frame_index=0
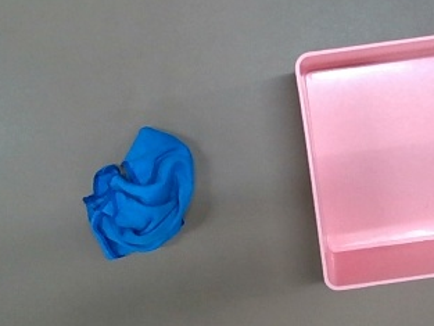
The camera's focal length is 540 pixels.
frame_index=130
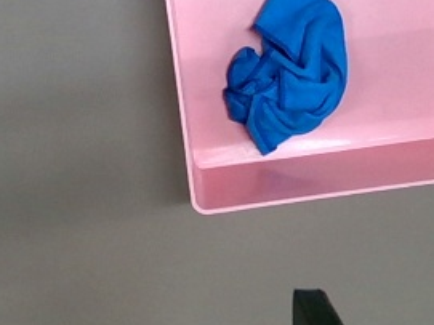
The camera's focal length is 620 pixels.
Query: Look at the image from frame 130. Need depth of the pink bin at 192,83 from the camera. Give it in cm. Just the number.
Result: 63.9
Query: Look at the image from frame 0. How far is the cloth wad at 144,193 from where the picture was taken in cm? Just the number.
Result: 59.9
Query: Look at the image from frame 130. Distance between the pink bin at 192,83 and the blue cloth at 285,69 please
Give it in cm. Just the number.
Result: 9.8
